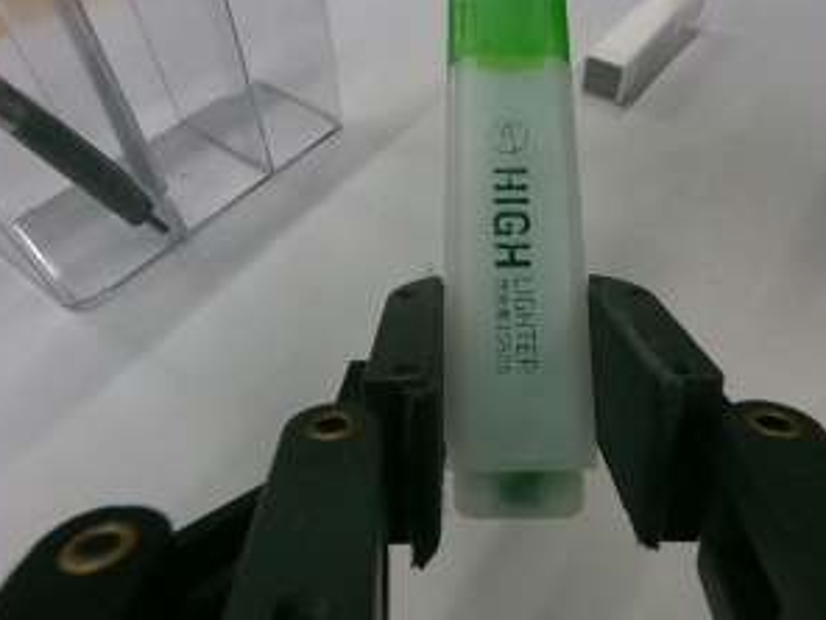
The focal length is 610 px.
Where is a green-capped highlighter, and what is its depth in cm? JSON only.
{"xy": [517, 319], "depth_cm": 8.6}
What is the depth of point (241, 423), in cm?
17.0
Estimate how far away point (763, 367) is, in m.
0.185
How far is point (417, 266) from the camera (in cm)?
20.8
